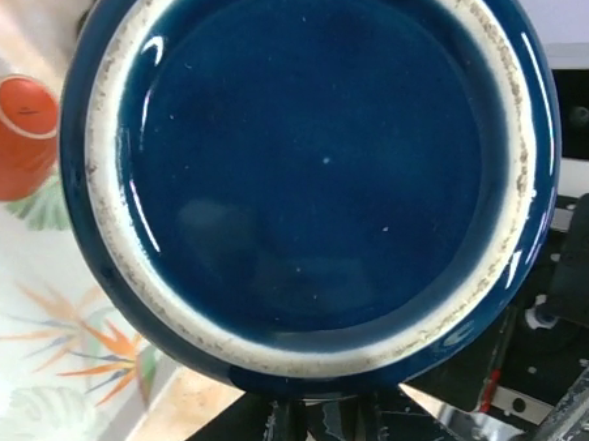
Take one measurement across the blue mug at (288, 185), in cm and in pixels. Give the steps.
Actual size: about 8.0 cm
Edge pixels: (64, 185), (555, 185)
Size in pixels = 555 - 64 = 491 px
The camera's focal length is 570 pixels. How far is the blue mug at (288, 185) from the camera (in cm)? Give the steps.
Distance = focal length * actual size / size in pixels = 570 * 8.0 / 491 = 9.3 cm
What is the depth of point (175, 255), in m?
0.10
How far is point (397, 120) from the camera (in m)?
0.09
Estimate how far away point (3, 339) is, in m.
0.31
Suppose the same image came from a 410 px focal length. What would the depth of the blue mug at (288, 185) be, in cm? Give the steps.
Distance = focal length * actual size / size in pixels = 410 * 8.0 / 491 = 6.7 cm
